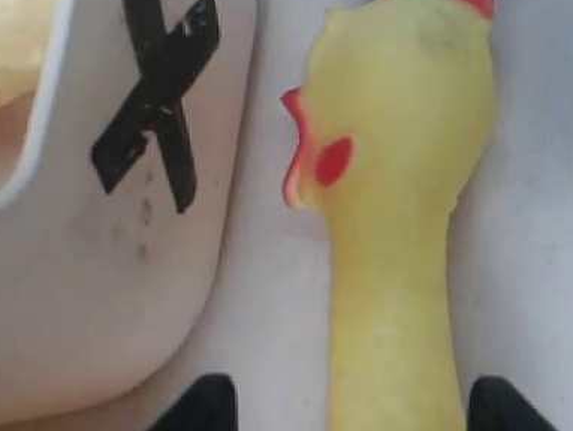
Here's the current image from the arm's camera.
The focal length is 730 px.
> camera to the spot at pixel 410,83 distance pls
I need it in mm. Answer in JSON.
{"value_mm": 164}
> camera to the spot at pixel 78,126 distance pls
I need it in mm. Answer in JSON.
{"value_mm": 135}
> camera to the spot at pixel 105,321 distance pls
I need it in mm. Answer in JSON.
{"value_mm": 157}
